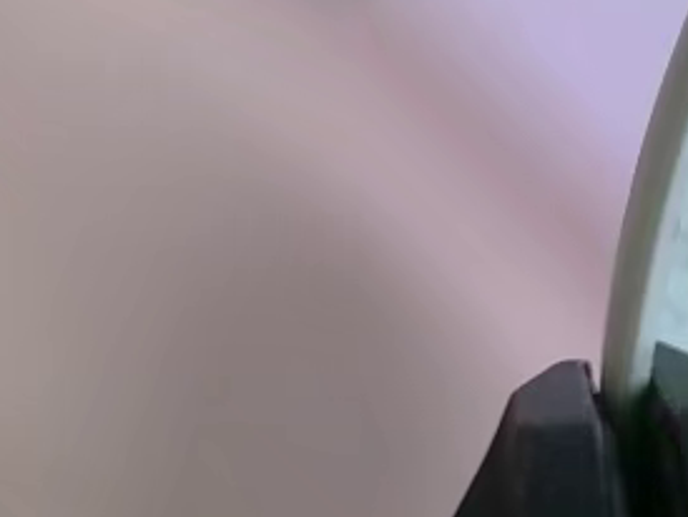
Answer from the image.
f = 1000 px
The point at (666, 440) is how far from the camera, in cm? Just the number.
=> 7.3
The point at (671, 458) is how far from the camera, in cm? Just the number.
=> 7.1
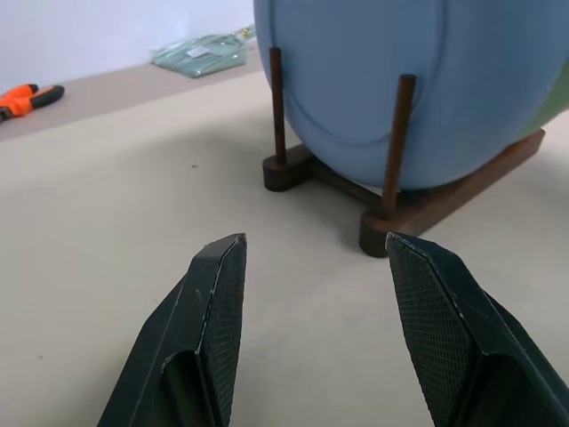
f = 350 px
The point at (320, 293) is how far from the camera, in cm? Just the number.
=> 17.3
The point at (213, 338) is how far from the camera, in cm? Just the number.
=> 6.6
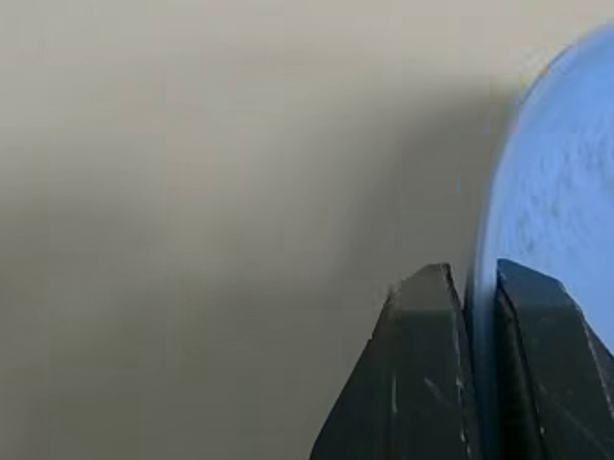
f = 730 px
The point at (255, 268) is how far from the camera, in cm? Just the number.
=> 13.5
The point at (407, 418) is how far from the camera, in cm? Just the number.
=> 6.5
